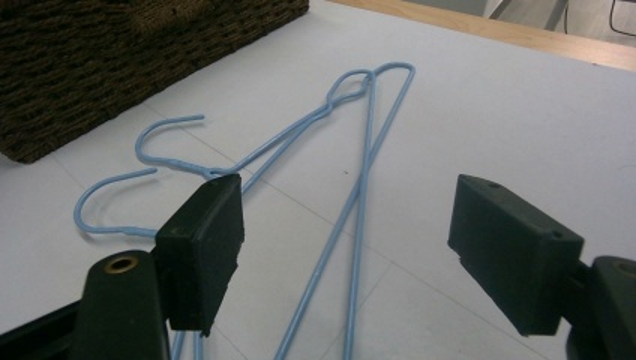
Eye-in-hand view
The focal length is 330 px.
<question>Is pixel (53, 293) in excess of 30 cm from the lens? Answer yes or no.</question>
<answer>No</answer>
<question>depth of pixel (399, 288)
[cm]</question>
<answer>18.6</answer>
<question>Camera-to-pixel (407, 42) range (cm)?</question>
<answer>36.9</answer>
<question>Is pixel (483, 72) farther from the camera than pixel (171, 231)? Answer yes or no.</question>
<answer>Yes</answer>
<question>Depth to pixel (347, 26), please. [cm]</question>
<answer>40.6</answer>
<question>How far from pixel (407, 42) is pixel (531, 231) (cm)?</question>
<answer>34.8</answer>
<question>What is the depth value of pixel (531, 231) (cm)?</question>
<answer>6.9</answer>
<question>I'd like to know the distance between pixel (347, 26) and pixel (171, 231). [cm]</question>
<answer>39.9</answer>
